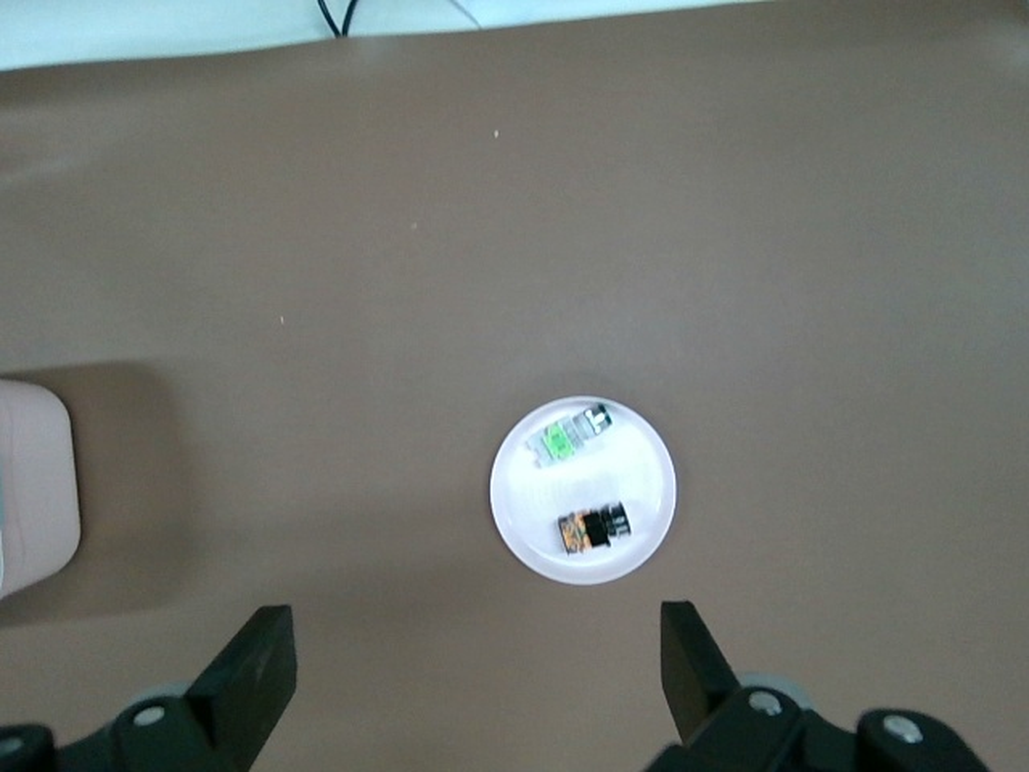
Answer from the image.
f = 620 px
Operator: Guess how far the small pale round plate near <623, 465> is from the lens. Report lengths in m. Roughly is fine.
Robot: Roughly 0.63 m from the viewpoint.
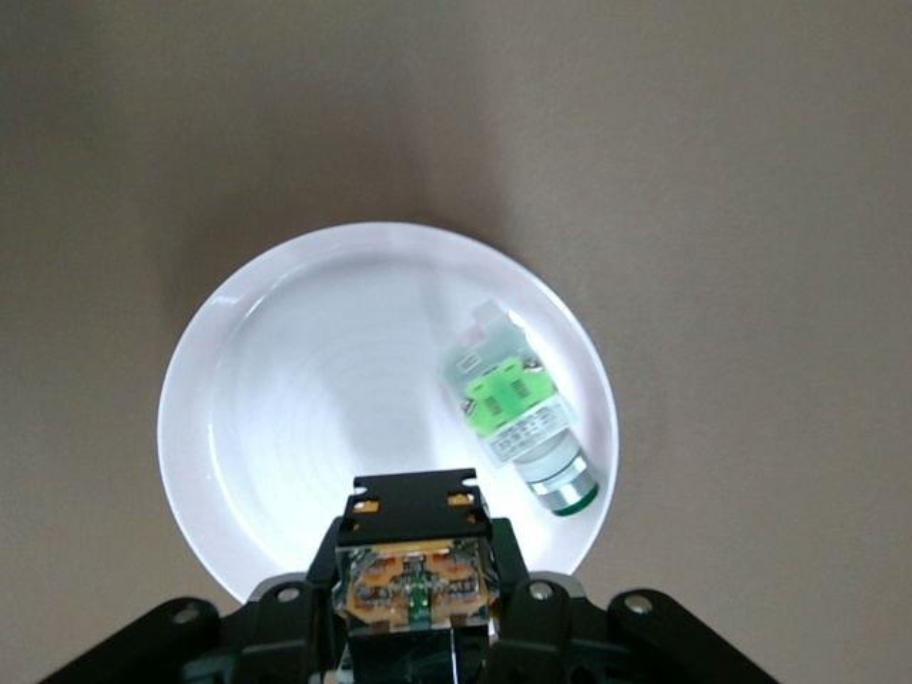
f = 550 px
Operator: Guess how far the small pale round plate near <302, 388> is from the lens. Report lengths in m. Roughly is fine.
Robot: Roughly 0.23 m from the viewpoint.
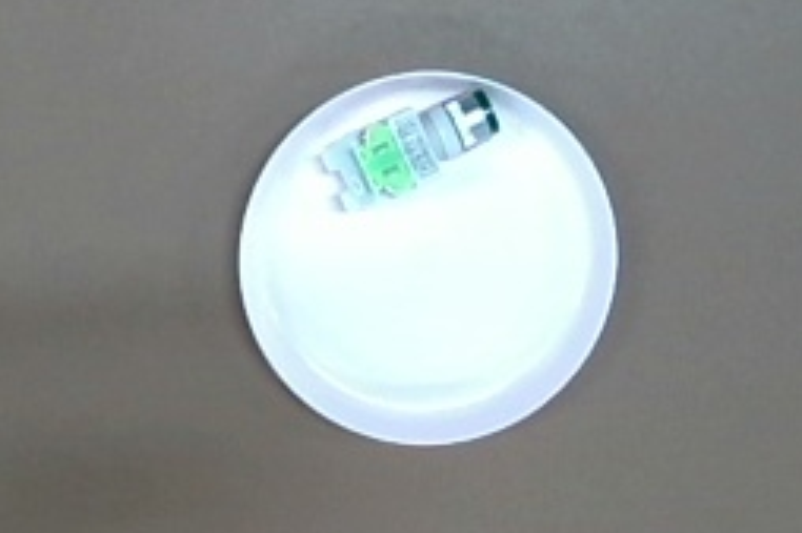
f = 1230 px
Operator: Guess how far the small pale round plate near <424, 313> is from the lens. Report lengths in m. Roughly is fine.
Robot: Roughly 0.62 m from the viewpoint.
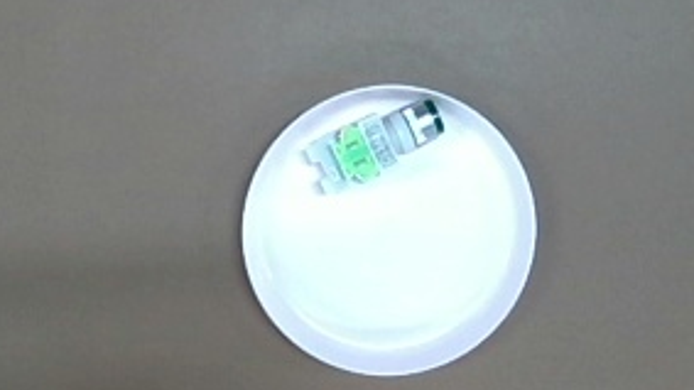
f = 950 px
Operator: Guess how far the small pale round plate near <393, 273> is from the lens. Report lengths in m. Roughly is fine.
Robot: Roughly 0.62 m from the viewpoint.
